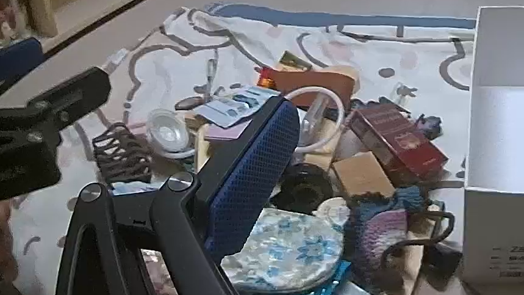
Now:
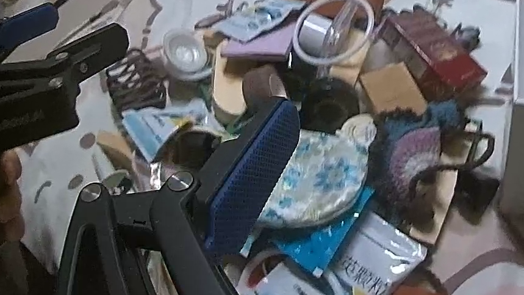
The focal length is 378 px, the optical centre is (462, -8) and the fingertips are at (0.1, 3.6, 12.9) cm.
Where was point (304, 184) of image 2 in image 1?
[288, 257]
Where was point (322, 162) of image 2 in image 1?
[303, 238]
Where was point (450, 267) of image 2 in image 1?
out of view
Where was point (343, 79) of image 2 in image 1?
[318, 165]
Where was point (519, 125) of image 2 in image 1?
[471, 208]
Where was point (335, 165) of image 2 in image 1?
[315, 241]
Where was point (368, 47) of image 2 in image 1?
[339, 137]
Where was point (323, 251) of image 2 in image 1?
out of view
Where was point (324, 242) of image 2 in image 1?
out of view
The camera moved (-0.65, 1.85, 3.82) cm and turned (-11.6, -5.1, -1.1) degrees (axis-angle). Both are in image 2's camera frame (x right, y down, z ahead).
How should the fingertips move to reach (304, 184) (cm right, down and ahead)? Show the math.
Same point in image 1: (288, 257)
Lens distortion: too large to triangulate
Estimated depth ≈ 19.3 cm
Right of the camera ≈ -9.6 cm
Down from the camera ≈ 11.6 cm
Offset = (right, down, depth) − fingertips = (-9.6, 11.6, 19.3) − (0.1, 3.6, 12.9) = (-9.7, 8.0, 6.4) cm
Between the fingers? no
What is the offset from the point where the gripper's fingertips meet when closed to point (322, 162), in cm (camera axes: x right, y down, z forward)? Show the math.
Same point in image 1: (303, 238)
Lens distortion: too large to triangulate
Estimated depth ≈ 21.2 cm
Right of the camera ≈ -8.9 cm
Down from the camera ≈ 10.8 cm
Offset = (right, down, depth) − fingertips = (-8.9, 10.8, 21.2) − (0.1, 3.6, 12.9) = (-9.0, 7.2, 8.3) cm
Between the fingers? no
